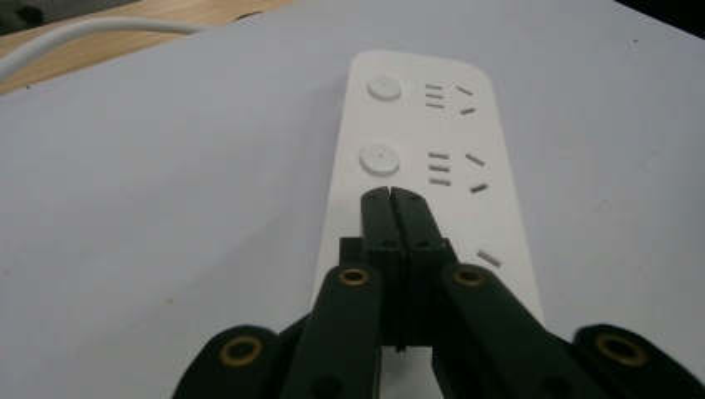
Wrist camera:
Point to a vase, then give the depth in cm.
I don't see a vase.
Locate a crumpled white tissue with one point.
This photo doesn't show any crumpled white tissue.
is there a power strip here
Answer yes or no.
Yes
